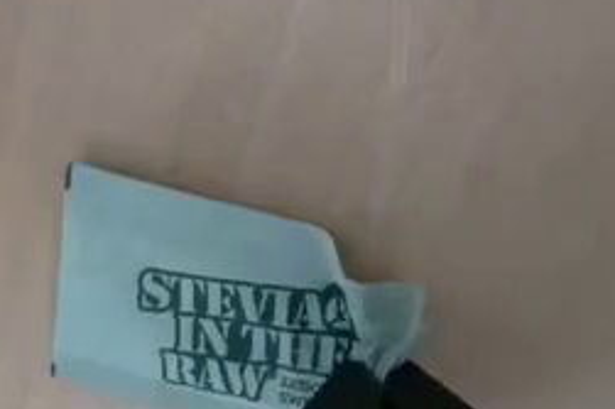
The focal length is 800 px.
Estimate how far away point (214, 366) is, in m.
0.12
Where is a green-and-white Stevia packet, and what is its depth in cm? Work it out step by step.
Position in the image: (214, 314)
Opposite edges: (60, 270), (401, 361)
Span in pixels = sqrt((401 - 60)**2 + (361 - 270)**2) = 353 px
Real span ~ 5.1 cm
Distance = focal length * real span / span in pixels = 800 * 5.1 / 353 = 11.6 cm
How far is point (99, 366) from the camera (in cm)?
12.2
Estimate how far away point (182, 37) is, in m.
0.10
